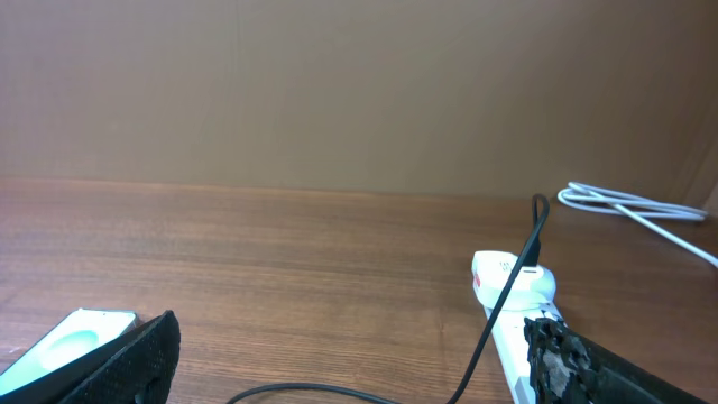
> Check: the surface at (415, 287) nearer than 17 centimetres to camera? Return JSON.
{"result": false}
> Figure out whether the surface at (604, 91) or the surface at (83, 157) is nearer the camera. Return JSON.
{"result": "surface at (604, 91)"}
> ok so the surface at (171, 299) and the surface at (565, 193), which one is further away from the camera in this shot
Return JSON.
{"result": "surface at (565, 193)"}
> At what distance from the camera does the surface at (84, 204) appear in cm? Return JSON.
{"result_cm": 58.3}
> Where along the depth axis is the surface at (506, 214), counting from the camera in cm? Return JSON.
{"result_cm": 58.3}
